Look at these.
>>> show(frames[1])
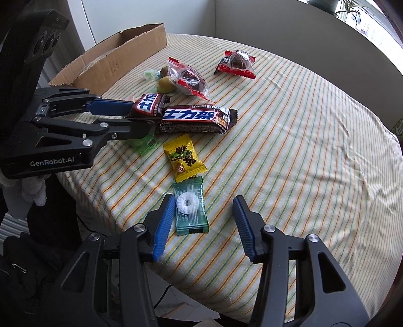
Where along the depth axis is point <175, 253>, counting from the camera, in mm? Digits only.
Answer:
105
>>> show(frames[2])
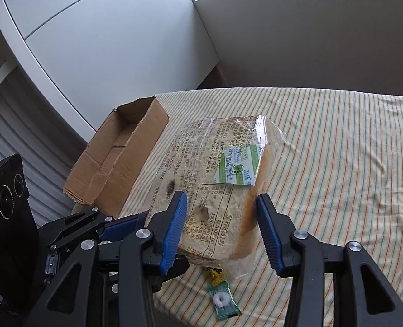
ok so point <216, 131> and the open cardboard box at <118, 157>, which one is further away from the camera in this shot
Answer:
open cardboard box at <118, 157>
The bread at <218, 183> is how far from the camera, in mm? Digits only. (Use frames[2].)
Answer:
121
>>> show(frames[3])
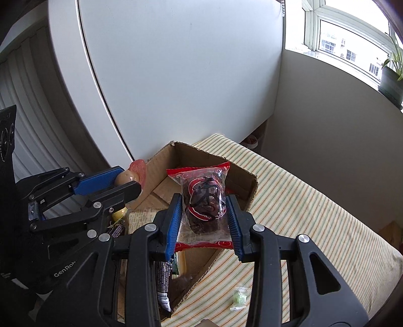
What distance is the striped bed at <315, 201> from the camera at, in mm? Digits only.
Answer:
223
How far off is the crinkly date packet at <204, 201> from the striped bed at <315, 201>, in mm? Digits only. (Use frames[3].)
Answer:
244
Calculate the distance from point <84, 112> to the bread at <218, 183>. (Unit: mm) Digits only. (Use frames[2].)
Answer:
450
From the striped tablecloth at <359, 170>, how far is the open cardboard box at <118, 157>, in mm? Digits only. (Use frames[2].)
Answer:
357
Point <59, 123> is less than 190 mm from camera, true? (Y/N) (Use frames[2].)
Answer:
N.
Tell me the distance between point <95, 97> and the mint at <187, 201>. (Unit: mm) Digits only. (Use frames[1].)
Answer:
144
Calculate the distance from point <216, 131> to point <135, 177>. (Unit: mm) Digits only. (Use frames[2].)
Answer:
248
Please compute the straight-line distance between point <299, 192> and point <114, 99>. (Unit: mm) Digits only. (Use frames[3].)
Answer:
337
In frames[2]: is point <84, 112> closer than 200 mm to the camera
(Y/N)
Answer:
N.
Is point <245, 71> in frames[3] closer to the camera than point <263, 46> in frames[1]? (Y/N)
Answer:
Y.
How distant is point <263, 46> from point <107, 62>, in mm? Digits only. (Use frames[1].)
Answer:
703
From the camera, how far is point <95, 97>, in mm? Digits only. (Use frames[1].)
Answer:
128
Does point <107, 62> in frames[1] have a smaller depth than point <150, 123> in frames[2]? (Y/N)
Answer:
Y.
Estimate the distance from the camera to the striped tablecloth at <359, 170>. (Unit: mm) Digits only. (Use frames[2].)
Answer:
182
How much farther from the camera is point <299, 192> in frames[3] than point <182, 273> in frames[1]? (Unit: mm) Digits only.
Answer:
142
